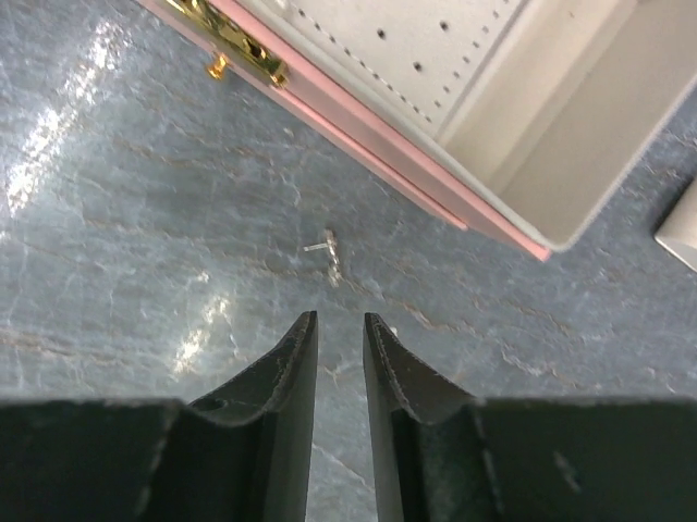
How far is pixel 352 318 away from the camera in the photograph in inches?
8.44

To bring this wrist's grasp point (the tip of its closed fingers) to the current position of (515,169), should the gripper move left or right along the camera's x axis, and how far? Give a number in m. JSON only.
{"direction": "right", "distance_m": 0.067}

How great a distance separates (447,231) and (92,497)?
0.198 metres

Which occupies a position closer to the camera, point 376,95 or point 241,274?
point 376,95

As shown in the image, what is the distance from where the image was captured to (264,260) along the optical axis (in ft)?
0.634

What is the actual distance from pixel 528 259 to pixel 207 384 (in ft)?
0.587

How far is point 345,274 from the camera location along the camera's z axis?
0.676 ft

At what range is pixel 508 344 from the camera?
0.807ft

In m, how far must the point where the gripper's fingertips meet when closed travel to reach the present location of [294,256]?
0.057

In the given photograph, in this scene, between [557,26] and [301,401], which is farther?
[557,26]

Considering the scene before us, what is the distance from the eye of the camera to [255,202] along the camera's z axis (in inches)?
7.27

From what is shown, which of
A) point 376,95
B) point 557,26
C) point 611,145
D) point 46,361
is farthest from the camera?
point 46,361

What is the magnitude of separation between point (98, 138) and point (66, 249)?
4.7 centimetres

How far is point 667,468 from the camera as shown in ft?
0.101

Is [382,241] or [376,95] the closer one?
[376,95]

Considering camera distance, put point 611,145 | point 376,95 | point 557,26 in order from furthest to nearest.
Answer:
point 557,26 > point 611,145 > point 376,95

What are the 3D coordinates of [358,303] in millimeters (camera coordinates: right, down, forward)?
(6, 21, 213)

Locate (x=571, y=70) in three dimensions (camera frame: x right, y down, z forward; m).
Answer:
(0.083, -0.071, 0.157)

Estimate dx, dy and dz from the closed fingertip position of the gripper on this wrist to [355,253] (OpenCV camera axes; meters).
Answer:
(0.006, -0.025, 0.055)

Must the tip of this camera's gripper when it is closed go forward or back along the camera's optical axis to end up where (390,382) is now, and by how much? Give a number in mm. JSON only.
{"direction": "back", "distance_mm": 60}

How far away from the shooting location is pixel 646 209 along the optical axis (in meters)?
0.241

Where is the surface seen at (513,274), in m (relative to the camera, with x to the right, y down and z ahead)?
(0.091, 0.007, 0.232)

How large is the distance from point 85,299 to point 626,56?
227mm

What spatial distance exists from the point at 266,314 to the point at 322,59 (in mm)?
131

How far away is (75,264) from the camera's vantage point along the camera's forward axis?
174mm

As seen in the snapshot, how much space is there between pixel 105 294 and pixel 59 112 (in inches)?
2.89

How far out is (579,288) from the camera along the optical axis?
0.247 meters
